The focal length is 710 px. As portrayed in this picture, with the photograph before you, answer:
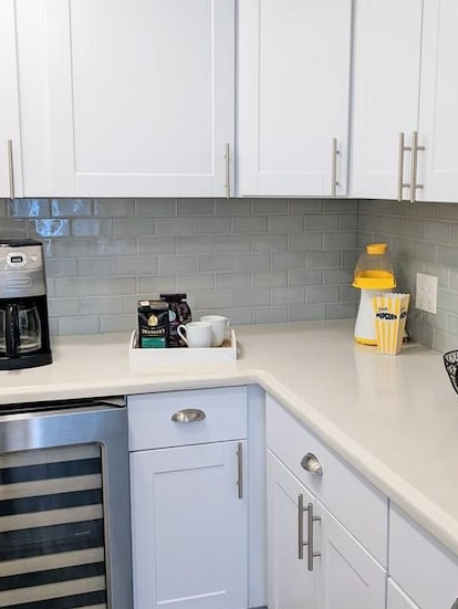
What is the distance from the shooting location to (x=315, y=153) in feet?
7.29

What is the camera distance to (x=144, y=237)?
2555 millimetres

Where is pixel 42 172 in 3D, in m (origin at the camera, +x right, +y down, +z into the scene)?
(-0.56, -0.40, 2.16)

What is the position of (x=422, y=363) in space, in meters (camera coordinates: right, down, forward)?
(0.59, 0.18, 2.16)

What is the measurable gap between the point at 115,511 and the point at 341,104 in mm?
1380

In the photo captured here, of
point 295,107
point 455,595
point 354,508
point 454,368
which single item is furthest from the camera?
point 295,107

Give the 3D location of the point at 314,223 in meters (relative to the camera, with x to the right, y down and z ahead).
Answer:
(0.33, -0.31, 2.71)

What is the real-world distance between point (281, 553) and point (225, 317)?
2.71 feet

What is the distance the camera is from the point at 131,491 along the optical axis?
2076 millimetres

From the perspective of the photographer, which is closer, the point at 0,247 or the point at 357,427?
the point at 357,427

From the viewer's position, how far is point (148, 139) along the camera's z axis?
222 centimetres

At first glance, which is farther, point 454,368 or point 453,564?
point 454,368

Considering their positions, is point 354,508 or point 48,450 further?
point 48,450

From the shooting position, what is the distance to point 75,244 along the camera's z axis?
2.50 meters

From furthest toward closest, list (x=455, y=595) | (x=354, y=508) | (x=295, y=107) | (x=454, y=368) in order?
(x=295, y=107)
(x=454, y=368)
(x=354, y=508)
(x=455, y=595)

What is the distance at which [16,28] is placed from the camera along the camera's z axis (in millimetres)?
2069

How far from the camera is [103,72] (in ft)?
7.06

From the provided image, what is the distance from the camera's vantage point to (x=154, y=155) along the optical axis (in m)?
2.23

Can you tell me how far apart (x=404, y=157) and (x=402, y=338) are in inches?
25.3

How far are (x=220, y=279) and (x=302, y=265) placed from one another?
0.33 m

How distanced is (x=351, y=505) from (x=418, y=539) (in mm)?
281

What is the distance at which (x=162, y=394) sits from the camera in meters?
2.05

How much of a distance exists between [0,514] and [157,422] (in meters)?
0.49
